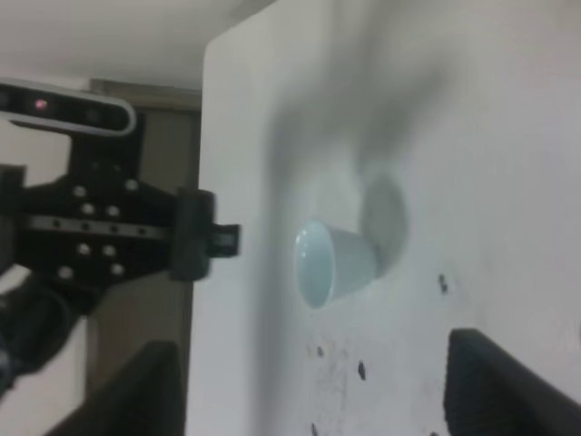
- distance from camera to pixel (132, 390): 98 millimeters
- distance from camera to pixel (94, 64): 823 millimeters
- distance from camera to pixel (546, 312): 240 millimeters
- distance from camera to pixel (276, 186): 499 millimeters
- distance from camera to pixel (202, 401): 669 millimeters
